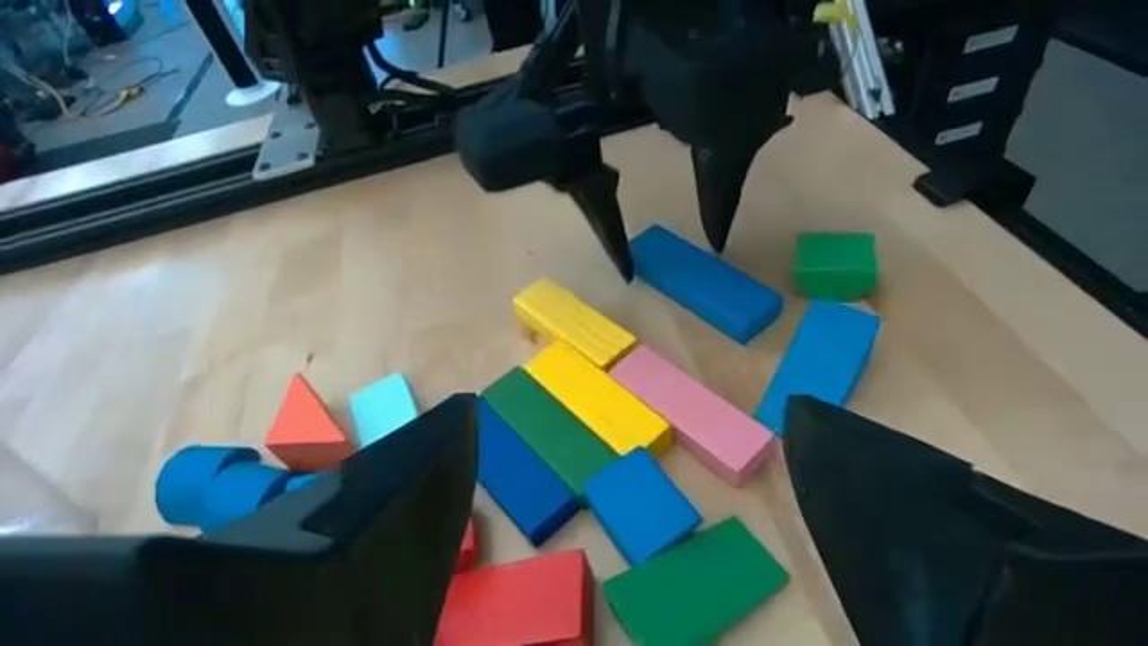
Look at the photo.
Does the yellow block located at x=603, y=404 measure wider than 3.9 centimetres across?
No.
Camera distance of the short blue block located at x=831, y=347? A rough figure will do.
Approx. 25 centimetres.
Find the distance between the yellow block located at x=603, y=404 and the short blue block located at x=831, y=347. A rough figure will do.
Approx. 10 centimetres.
